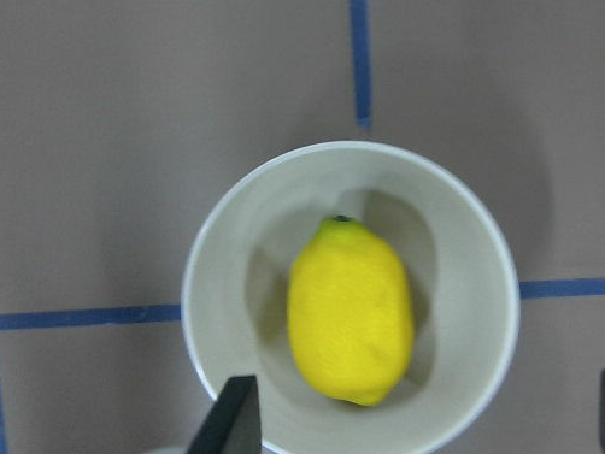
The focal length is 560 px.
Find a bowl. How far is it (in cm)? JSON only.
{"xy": [447, 240], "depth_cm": 30.2}
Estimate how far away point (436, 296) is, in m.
0.31
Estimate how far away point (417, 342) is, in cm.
31.4
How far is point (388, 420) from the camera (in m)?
0.28
